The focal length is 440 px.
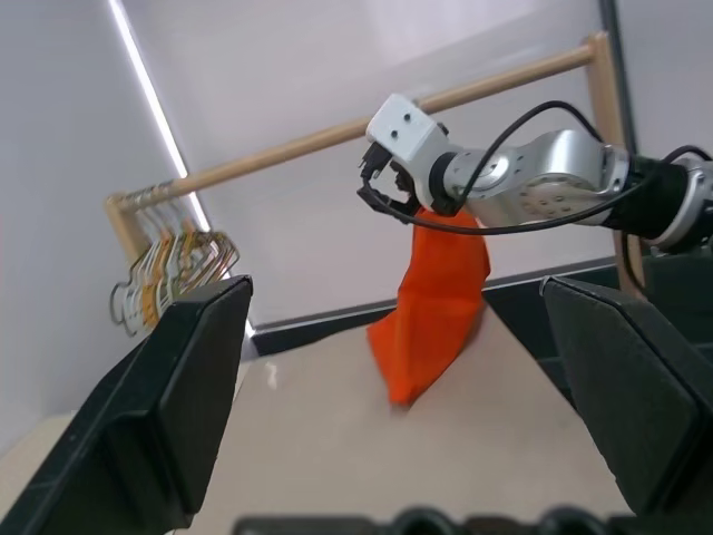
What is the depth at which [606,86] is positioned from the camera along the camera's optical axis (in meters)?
0.556

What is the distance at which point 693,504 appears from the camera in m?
0.063

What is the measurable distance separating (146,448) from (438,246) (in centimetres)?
52.8

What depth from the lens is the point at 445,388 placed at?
0.520 metres

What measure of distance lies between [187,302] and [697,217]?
362 millimetres

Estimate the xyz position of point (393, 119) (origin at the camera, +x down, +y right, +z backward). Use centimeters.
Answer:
(-13.1, 3.3, -38.6)

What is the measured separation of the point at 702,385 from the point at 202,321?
0.256 feet

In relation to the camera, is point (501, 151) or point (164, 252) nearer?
point (501, 151)

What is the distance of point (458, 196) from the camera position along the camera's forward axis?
37.2cm

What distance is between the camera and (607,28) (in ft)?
2.951

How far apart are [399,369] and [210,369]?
481mm

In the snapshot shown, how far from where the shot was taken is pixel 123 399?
2.46 inches

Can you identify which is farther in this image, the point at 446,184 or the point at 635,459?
the point at 446,184

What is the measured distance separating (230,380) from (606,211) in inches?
12.55

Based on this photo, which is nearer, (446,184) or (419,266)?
(446,184)

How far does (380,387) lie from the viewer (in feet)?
1.878

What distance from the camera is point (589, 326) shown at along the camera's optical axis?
0.088 meters

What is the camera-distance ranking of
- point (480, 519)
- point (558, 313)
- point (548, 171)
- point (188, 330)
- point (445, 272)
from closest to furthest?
1. point (480, 519)
2. point (188, 330)
3. point (558, 313)
4. point (548, 171)
5. point (445, 272)

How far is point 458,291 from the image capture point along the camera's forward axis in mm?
584

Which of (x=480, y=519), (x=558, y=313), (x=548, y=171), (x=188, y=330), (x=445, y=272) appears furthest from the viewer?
(x=445, y=272)

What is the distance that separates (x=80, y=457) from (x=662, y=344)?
0.088 m

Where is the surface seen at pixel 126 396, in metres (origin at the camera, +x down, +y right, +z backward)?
(0.018, -0.033, -0.063)

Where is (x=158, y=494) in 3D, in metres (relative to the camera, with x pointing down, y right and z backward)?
(0.035, -0.031, -0.068)
